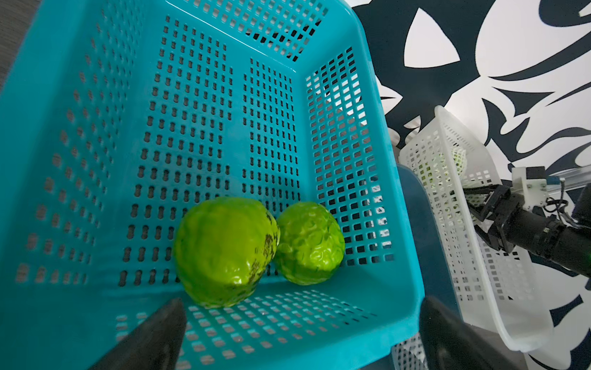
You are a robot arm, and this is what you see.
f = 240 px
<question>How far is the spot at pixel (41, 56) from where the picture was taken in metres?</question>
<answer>0.096 m</answer>
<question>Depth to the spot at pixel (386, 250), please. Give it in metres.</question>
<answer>0.227 m</answer>
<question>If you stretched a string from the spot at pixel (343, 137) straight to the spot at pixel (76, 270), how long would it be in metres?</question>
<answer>0.252 m</answer>
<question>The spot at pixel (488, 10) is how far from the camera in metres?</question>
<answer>0.307 m</answer>
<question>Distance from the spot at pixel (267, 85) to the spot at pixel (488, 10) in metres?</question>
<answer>0.307 m</answer>
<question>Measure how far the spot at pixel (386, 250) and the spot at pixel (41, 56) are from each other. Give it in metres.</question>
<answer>0.253 m</answer>
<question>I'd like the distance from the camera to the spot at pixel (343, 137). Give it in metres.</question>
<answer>0.284 m</answer>
